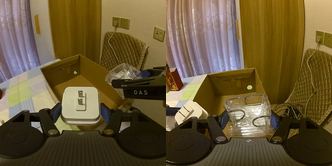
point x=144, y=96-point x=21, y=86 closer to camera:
point x=144, y=96
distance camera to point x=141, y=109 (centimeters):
77.1
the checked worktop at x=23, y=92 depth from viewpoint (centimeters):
44.5
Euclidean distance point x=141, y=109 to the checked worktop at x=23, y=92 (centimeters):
97.9
